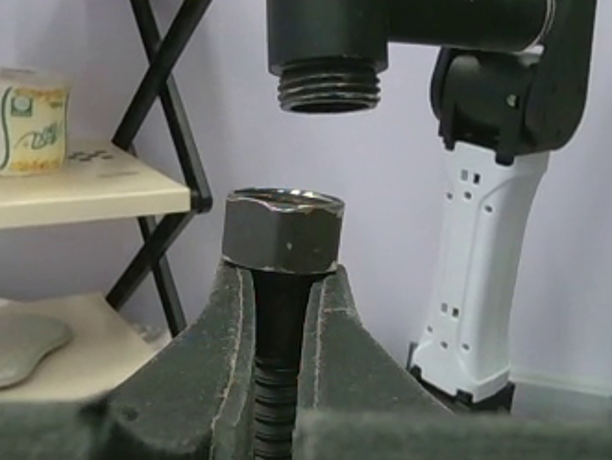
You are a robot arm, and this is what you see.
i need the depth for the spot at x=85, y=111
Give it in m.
0.91 m
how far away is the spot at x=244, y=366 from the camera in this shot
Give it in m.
0.10 m
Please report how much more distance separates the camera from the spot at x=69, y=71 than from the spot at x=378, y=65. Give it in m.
0.76 m
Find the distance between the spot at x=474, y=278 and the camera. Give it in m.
0.53 m
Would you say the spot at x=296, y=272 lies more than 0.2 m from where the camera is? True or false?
false
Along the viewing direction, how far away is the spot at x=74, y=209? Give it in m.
0.64 m
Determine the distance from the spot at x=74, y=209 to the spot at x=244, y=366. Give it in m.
0.58 m
